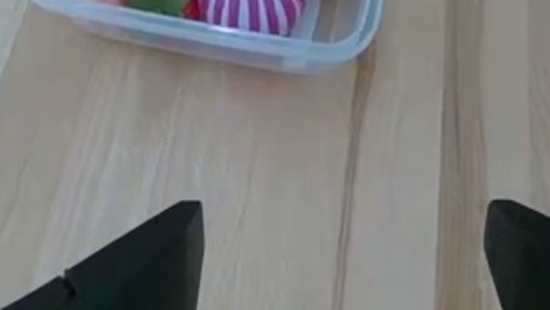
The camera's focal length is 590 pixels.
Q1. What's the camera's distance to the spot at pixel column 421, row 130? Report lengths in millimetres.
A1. 301

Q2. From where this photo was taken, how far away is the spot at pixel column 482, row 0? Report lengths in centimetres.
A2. 33

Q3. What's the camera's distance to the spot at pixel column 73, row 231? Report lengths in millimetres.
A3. 284

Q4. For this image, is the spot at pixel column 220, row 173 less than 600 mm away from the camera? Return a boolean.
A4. True

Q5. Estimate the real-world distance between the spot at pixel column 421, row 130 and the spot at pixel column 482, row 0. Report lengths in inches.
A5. 4

